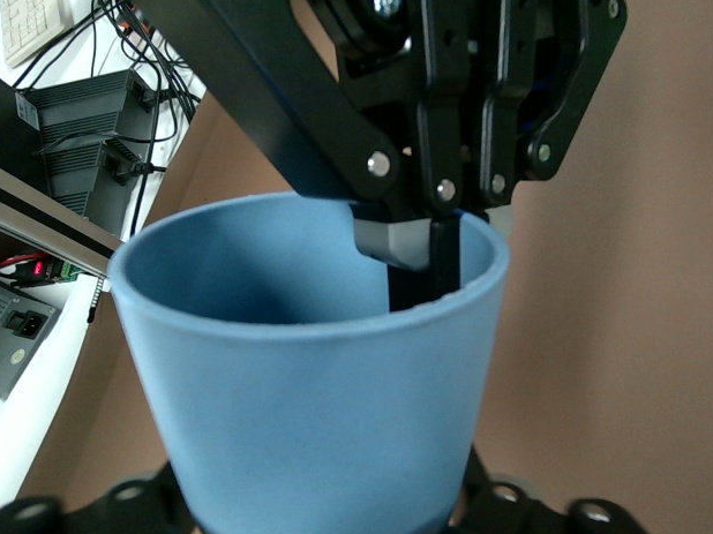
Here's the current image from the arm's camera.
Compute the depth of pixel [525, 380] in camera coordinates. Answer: 37.6 centimeters
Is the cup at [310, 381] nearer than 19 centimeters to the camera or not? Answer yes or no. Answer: yes
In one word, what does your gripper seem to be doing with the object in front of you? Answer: Grasping
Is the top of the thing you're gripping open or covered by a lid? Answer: Open, no lid
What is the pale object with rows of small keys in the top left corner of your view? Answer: It looks like part of a keyboard.
